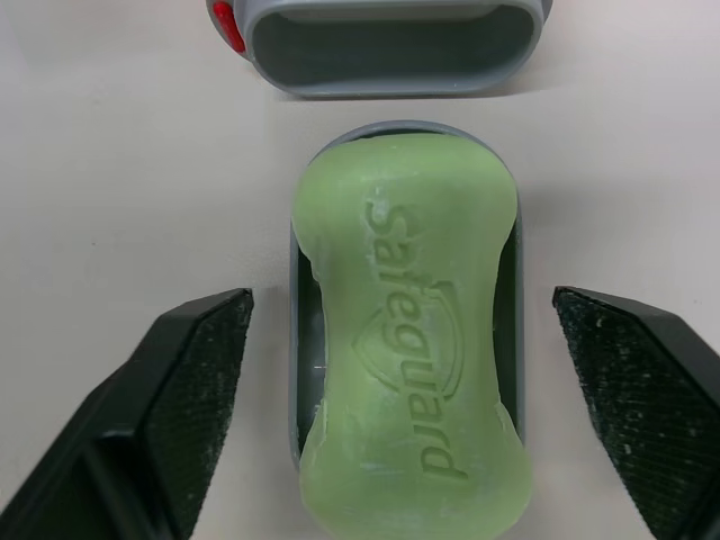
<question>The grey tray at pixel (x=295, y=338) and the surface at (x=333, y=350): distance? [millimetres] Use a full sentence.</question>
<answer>From the grey tray at pixel (x=295, y=338) to the surface at (x=333, y=350) it is 20 mm.</answer>
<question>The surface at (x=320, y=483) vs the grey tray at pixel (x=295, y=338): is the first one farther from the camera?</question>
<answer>no</answer>
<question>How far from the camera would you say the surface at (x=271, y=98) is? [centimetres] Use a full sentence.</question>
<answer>In camera coordinates, the surface at (x=271, y=98) has a depth of 12 cm.</answer>
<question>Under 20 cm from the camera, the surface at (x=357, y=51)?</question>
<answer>yes</answer>
